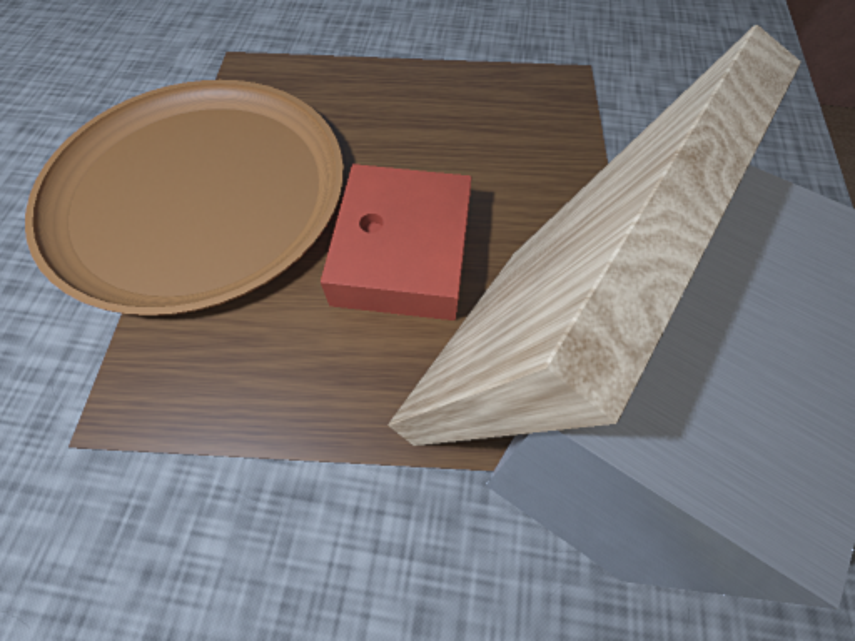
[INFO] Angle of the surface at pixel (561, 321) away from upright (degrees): 19 degrees
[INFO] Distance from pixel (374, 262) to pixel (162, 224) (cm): 13.5 centimeters
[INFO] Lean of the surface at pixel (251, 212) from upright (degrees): 90 degrees
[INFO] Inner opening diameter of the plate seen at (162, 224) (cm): 17.0 centimeters
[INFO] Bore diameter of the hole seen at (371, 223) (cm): 1.3 centimeters
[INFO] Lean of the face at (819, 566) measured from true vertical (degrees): 90 degrees
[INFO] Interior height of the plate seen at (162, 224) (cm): 1.0 centimeters
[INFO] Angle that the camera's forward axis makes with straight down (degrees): 27 degrees
